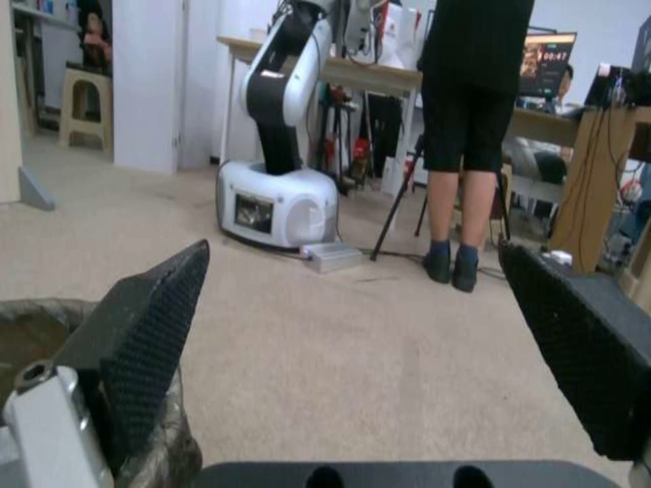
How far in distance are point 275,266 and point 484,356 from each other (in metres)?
0.655

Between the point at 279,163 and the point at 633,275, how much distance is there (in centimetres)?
141.0

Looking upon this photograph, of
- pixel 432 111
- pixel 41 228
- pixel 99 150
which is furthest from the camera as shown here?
pixel 99 150

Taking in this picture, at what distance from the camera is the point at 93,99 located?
1.882 metres

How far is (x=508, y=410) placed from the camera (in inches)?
28.10

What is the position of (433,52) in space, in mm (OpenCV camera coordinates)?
(379, -511, 1164)

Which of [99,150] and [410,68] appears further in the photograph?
[99,150]

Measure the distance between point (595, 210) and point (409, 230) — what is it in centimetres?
84.7

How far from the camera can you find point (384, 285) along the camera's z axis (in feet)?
3.782

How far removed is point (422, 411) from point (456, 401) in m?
0.096

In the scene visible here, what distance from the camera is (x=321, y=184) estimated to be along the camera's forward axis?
1.255 meters

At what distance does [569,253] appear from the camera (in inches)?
63.85

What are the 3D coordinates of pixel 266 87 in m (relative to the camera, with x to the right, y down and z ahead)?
(-0.205, -0.397, 1.111)

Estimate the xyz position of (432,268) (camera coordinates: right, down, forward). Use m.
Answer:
(0.408, 0.069, 1.276)

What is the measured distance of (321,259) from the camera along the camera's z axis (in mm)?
1148

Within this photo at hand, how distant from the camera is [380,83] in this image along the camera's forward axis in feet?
5.451

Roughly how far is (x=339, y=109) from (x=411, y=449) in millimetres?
1806

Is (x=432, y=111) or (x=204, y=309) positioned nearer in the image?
(x=204, y=309)

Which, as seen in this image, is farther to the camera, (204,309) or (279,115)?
(279,115)

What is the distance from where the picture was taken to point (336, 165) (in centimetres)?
223.9

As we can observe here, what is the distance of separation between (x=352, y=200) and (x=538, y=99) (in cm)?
117.5

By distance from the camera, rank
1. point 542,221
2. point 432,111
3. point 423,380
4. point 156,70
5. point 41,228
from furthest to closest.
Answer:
point 542,221, point 156,70, point 432,111, point 41,228, point 423,380

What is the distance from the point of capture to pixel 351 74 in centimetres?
164.5
